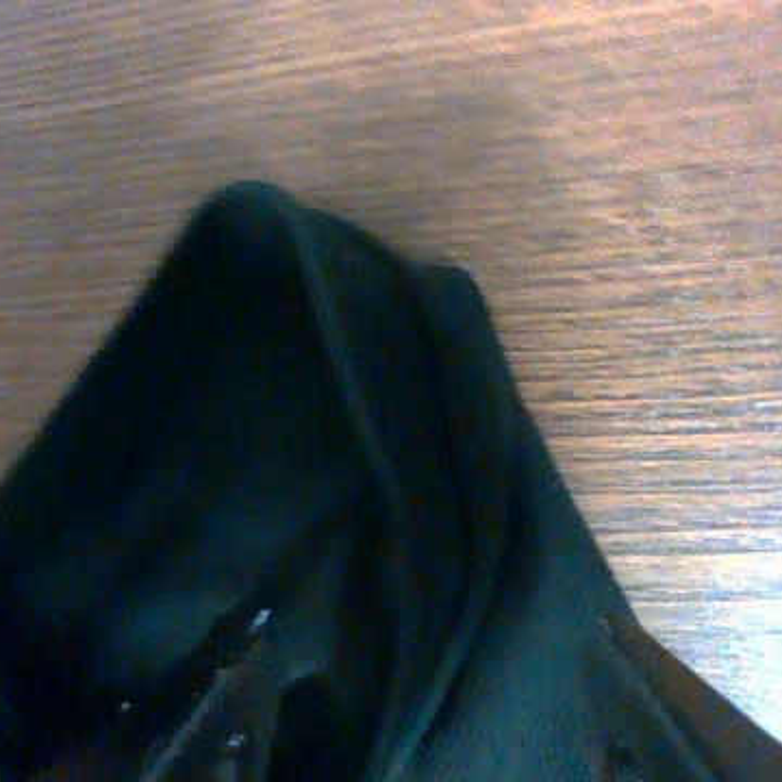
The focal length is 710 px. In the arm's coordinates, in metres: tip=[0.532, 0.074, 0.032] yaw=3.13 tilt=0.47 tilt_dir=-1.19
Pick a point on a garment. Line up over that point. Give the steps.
Garment: at (283, 468)
Going straight down, the gripper lands at: (464, 580)
Offset right in the picture ≈ -0.036 m
Offset up in the picture ≈ 0.020 m
Picture right, in the arm's axes = (cos(yaw), sin(yaw)) = (cos(3.13), sin(3.13)) = (-1.000, 0.012)
Picture up, in the arm's axes = (-sin(yaw), cos(yaw)) = (-0.012, -1.000)
Move = offset right * picture right + offset up * picture up = -0.036 * (-1.000, 0.012) + 0.020 * (-0.012, -1.000) = (0.036, -0.020) m
Target = tip + move = (0.532, 0.074) + (0.036, -0.020) = (0.568, 0.054) m
Distance to move = sqrt(0.036^2 + (-0.020)^2) = 0.041 m
Lined up to begin with (within 0.02 m)? 0.041 >= 0.02, so no
